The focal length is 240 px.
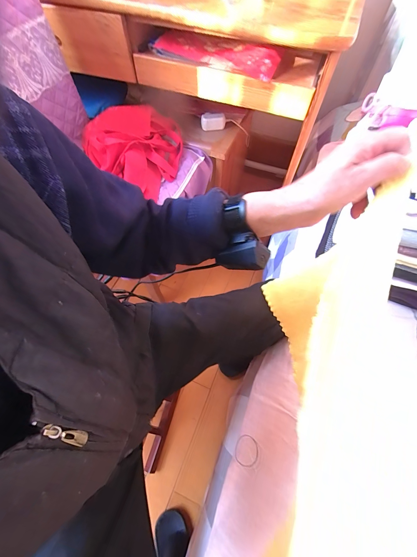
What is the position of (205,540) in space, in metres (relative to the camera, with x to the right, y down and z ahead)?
(-0.004, 0.433, 0.402)

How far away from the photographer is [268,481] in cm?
38.1

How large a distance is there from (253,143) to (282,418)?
127.8 centimetres

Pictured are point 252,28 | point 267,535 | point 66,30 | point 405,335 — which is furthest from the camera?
point 66,30

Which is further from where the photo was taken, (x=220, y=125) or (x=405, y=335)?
(x=220, y=125)

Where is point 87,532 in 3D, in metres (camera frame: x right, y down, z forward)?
(-0.173, 0.361, 0.345)

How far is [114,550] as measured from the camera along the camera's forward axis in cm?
35.2

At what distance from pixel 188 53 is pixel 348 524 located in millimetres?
1014

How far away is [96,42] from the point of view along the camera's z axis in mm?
648

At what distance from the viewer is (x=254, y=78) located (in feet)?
1.956

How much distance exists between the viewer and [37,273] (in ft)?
0.585

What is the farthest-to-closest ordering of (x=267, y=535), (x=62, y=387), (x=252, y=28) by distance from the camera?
(x=252, y=28) > (x=267, y=535) > (x=62, y=387)

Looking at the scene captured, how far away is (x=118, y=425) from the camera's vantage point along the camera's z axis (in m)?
0.252

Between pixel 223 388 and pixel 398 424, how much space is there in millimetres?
547

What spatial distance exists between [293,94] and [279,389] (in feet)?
2.269

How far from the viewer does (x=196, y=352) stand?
1.501ft

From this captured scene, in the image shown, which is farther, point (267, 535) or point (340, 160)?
point (267, 535)

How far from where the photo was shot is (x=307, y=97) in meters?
0.603

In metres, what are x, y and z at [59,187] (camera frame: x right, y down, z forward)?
(-0.121, -0.074, 0.197)

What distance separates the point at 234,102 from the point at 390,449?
83.2cm

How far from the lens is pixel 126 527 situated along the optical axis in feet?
1.252

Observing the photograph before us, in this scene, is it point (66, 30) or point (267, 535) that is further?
point (66, 30)

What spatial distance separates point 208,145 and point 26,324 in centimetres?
76.6
